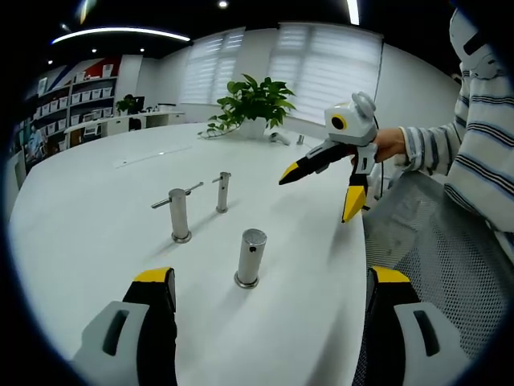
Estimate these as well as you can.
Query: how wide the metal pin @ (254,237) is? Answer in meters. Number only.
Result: 0.017
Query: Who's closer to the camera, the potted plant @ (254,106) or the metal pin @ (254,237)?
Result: metal pin
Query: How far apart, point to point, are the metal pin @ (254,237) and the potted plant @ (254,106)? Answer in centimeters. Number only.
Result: 77.4
